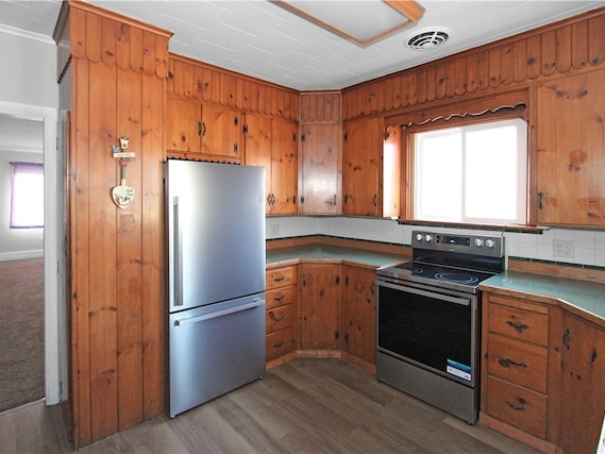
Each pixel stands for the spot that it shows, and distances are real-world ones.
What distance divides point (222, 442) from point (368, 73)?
9.75ft

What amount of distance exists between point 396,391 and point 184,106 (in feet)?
8.81

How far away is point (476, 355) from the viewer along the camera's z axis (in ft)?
7.26

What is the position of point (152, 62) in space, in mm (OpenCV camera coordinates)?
(-962, -1059, 2276)

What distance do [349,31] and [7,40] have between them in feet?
7.07

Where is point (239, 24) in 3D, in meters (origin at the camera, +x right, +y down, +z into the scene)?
(-0.39, -1.27, 2.22)

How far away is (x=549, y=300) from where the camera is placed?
194cm

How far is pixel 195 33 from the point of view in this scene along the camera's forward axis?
92.0 inches

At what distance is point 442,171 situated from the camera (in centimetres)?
311

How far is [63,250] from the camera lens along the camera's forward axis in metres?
2.33

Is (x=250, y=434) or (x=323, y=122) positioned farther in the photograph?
(x=323, y=122)

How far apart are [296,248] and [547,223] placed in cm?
223

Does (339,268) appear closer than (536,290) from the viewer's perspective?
No

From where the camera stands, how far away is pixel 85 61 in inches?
79.4

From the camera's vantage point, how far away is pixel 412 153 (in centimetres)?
328

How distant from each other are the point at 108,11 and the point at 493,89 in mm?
2507

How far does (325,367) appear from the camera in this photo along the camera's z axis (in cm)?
300

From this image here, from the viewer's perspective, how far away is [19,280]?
616cm

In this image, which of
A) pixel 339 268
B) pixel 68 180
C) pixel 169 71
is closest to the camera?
pixel 68 180

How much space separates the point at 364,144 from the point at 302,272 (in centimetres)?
132

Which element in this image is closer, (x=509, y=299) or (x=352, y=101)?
(x=509, y=299)

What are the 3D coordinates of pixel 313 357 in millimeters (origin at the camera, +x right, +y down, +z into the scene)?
(97, 1175, 3177)

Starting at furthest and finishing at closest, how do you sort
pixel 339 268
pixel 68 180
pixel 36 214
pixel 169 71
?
pixel 36 214, pixel 339 268, pixel 169 71, pixel 68 180
